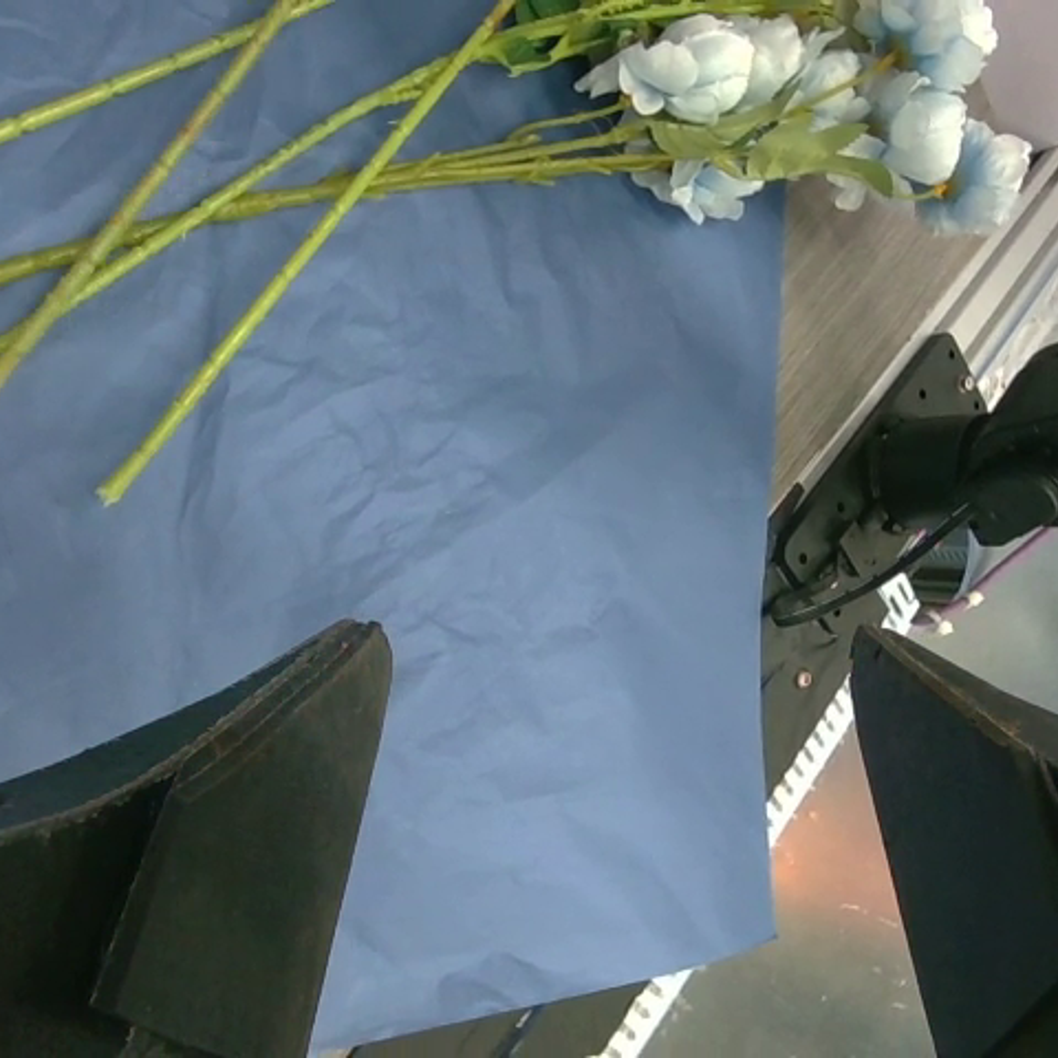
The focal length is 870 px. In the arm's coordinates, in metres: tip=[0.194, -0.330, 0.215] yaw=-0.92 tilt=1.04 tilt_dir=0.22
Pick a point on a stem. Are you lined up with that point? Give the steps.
Stem: pixel (186, 402)
Where the gripper would land if it went straight down: (299, 596)
Gap right in the image ≈ -0.041 m
Gap up in the image ≈ 0.062 m
Image right, in the arm's axes = (cos(yaw), sin(yaw)) = (cos(-0.92), sin(-0.92)) = (0.606, -0.796)
Image up, in the arm's axes = (-sin(yaw), cos(yaw)) = (0.796, 0.606)
Move = gap right × image right + gap up × image up = -0.041 × (0.606, -0.796) + 0.062 × (0.796, 0.606) = (0.025, 0.070) m
Goal = tip + move = (0.194, -0.330) + (0.025, 0.070) = (0.219, -0.260) m
Length of the move = √(0.025² + 0.070²) = 0.074 m
Lined up (within 0.02 m)? 0.074 ≥ 0.02, so no
